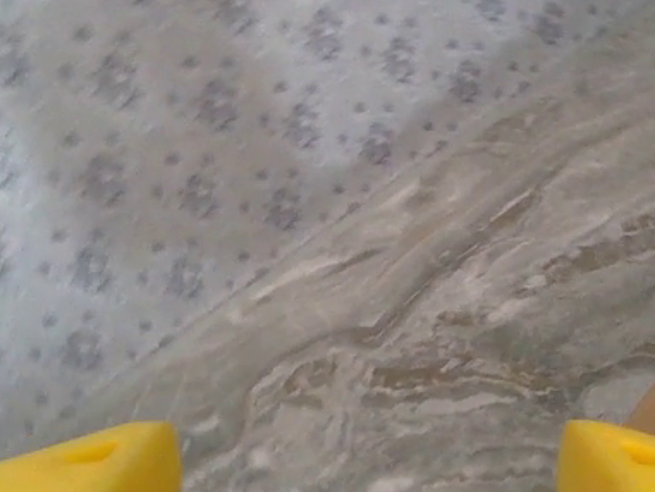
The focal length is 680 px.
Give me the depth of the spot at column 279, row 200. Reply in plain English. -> The spot at column 279, row 200 is at a depth of 0.67 meters.
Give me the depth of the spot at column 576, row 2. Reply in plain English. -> The spot at column 576, row 2 is at a depth of 0.70 meters.
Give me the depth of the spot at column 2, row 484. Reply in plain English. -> The spot at column 2, row 484 is at a depth of 0.08 meters.
